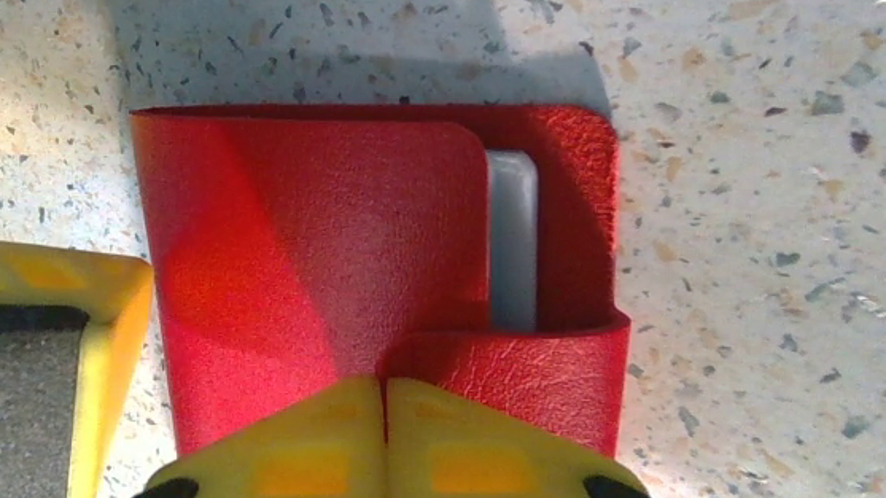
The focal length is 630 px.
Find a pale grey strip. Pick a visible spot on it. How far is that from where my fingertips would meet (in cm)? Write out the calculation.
Where the fingertips would meet: at (388, 411), depth ≈ 9.3 cm
Pale grey strip: at (512, 237), depth ≈ 9.0 cm
Ahead = object depth - fingertip depth = 9.0 - 9.3 = -0.3 cm
Right of the fingertips ≈ 1.8 cm
Down from the fingertips ≈ -2.6 cm
Straight-line distance = √(ahead² + right² + down²) = √((-0.3)² + 1.8² + (-2.6)²) = 3.2 cm
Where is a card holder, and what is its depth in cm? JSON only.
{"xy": [314, 253], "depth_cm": 9.9}
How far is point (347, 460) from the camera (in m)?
0.07
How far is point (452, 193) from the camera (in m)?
0.09
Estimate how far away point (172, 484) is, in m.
0.06
